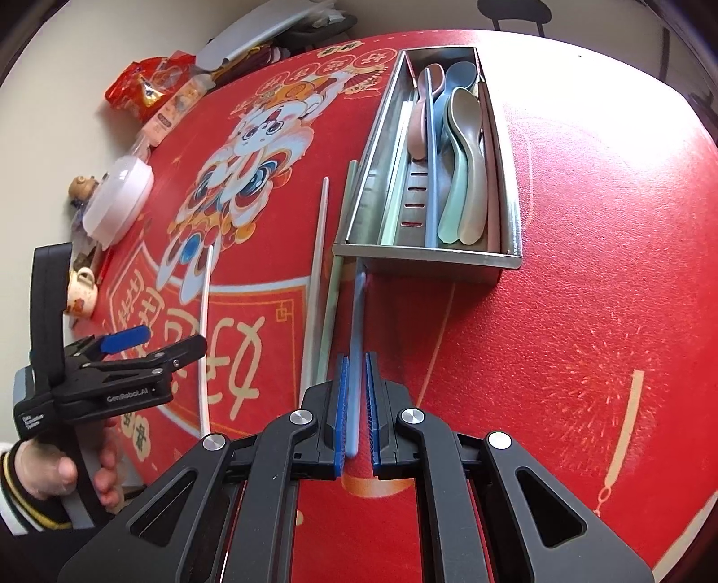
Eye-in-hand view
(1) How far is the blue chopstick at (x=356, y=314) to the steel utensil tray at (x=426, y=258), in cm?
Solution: 6.2
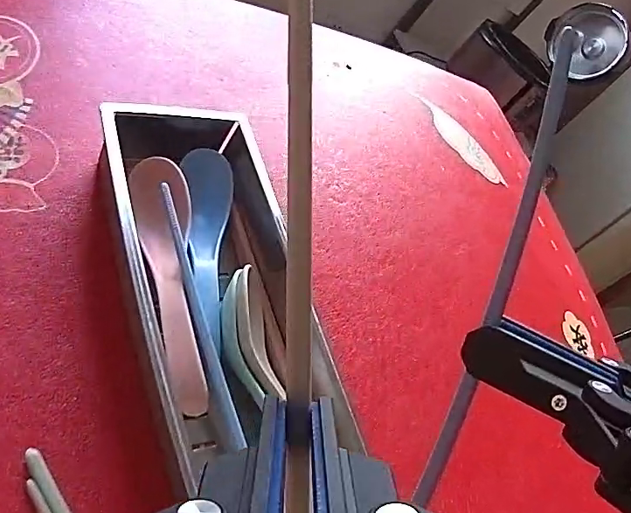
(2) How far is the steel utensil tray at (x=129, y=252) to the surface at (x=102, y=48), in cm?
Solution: 21.1
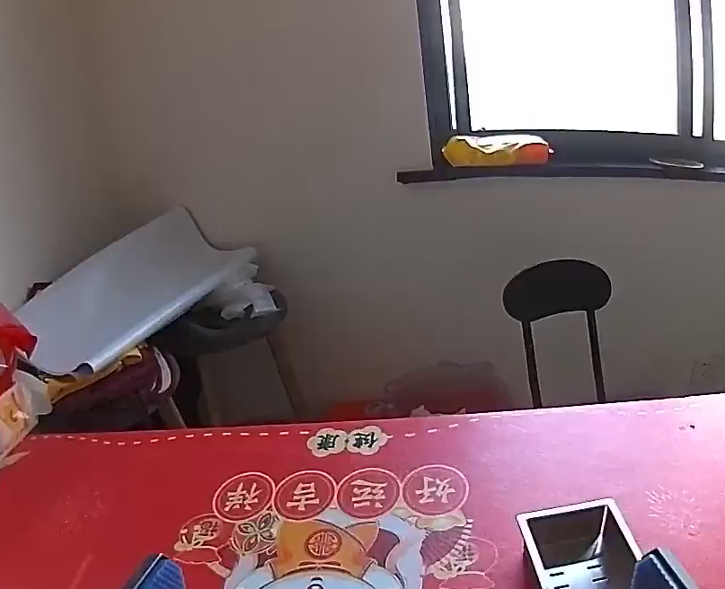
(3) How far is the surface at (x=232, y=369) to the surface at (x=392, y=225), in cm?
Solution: 55.6
